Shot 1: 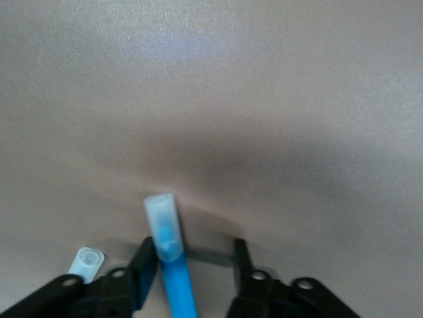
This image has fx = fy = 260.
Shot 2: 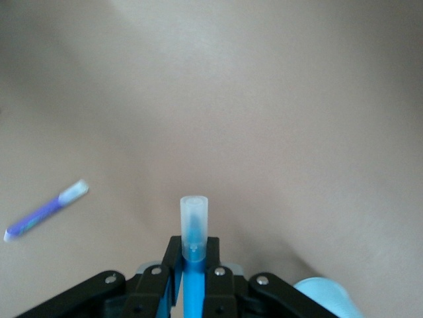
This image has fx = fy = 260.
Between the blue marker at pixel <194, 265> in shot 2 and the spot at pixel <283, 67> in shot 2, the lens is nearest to the blue marker at pixel <194, 265> in shot 2.
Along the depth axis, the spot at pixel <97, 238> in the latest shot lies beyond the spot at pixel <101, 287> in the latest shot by 237 mm.
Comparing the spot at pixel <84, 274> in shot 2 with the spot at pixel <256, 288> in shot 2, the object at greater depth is the spot at pixel <84, 274> in shot 2.
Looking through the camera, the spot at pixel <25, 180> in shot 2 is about 343 mm away.
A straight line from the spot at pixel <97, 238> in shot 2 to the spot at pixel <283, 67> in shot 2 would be 326 mm long.
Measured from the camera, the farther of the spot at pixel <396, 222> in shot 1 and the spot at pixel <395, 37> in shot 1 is the spot at pixel <396, 222> in shot 1.
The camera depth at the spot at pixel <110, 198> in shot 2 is 336 mm.
